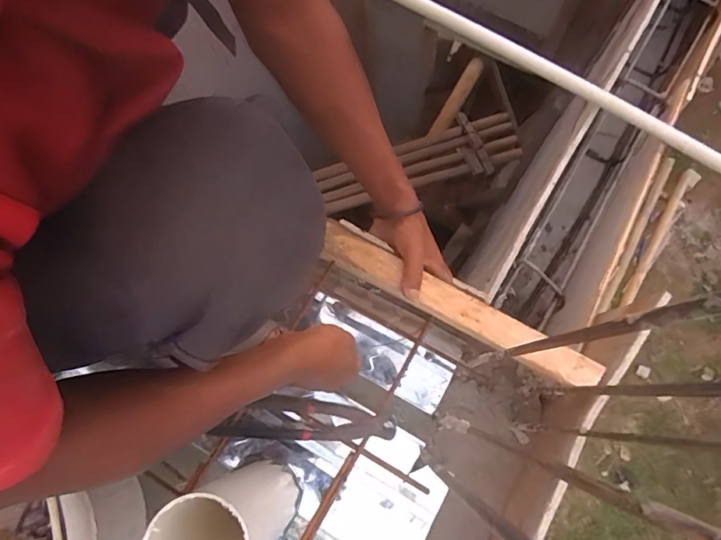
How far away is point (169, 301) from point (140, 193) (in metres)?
0.055

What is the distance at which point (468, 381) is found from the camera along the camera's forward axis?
623 mm

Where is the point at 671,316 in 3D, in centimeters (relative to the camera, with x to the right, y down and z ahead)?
(11.5, 1.7, 17.4)

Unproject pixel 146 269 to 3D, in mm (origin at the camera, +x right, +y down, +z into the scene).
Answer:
(-104, 0, 230)

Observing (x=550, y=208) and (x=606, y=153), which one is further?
(x=606, y=153)

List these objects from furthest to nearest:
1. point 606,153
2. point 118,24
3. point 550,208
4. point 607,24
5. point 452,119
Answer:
point 452,119 > point 607,24 > point 606,153 > point 550,208 > point 118,24

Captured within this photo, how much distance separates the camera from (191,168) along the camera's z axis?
22.6cm

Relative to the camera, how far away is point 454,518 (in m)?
0.601

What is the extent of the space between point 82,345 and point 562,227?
82.8cm

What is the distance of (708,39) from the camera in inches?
30.58

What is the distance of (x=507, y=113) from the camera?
8.683 ft

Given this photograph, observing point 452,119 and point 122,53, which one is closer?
point 122,53

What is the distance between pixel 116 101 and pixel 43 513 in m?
0.542

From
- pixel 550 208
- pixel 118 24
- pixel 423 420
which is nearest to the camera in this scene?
pixel 118 24

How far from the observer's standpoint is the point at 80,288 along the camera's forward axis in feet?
0.795

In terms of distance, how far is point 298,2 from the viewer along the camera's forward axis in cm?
40.7

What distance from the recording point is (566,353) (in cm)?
52.2

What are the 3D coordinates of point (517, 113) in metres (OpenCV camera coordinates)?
(0.869, -0.865, 2.610)

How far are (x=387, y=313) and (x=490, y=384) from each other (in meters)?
0.166

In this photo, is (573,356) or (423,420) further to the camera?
(423,420)

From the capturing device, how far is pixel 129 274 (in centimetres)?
23.3

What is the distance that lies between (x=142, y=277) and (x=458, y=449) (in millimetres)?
482

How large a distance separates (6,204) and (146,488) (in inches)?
19.18
